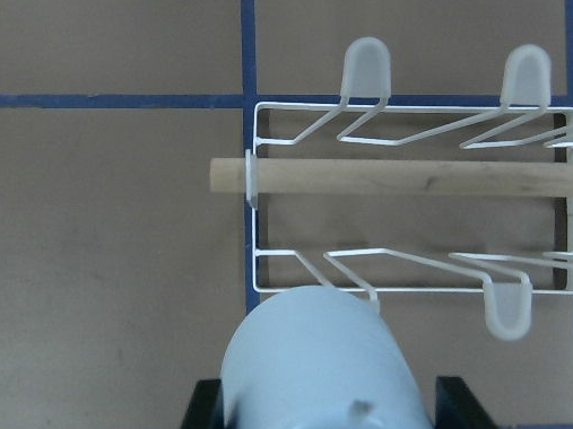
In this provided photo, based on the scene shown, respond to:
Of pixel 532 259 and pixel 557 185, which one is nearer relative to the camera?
pixel 557 185

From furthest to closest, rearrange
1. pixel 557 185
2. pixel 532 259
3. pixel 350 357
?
pixel 532 259 > pixel 557 185 > pixel 350 357

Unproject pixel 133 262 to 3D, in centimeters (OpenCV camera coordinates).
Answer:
(-10.8, 3.4, 37.2)

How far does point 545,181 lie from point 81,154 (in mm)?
301

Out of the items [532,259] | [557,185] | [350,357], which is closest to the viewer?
[350,357]

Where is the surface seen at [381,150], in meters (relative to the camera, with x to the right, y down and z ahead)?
(0.069, -0.046, 0.376)

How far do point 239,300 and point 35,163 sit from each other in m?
0.174

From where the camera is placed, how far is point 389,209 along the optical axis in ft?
1.233

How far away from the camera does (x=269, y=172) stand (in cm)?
20.0

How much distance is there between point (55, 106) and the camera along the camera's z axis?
373 millimetres

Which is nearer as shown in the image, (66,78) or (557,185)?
(557,185)

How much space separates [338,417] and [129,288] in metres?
0.279

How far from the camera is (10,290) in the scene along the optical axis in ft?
1.213

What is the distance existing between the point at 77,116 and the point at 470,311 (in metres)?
0.314

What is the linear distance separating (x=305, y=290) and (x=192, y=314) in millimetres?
199

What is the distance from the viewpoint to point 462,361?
0.374 m

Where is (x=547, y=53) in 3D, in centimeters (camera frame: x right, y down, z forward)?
(19.2, -11.9, 38.1)

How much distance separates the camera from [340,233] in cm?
37.5

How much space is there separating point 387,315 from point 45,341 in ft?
0.793

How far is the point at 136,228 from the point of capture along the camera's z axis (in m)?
0.372

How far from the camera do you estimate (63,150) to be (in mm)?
373

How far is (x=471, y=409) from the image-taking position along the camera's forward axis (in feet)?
0.431

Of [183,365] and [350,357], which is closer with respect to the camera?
[350,357]
